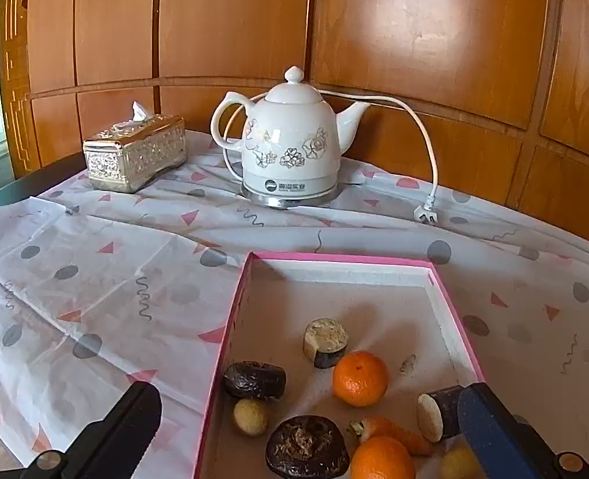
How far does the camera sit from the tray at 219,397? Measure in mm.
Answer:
217 mm
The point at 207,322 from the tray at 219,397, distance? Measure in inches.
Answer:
3.8 in
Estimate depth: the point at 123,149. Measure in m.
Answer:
0.519 m
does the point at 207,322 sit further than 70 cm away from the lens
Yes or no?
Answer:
No
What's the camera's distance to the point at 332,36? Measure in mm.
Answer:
534 mm
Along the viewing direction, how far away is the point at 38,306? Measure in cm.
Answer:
30.4 cm
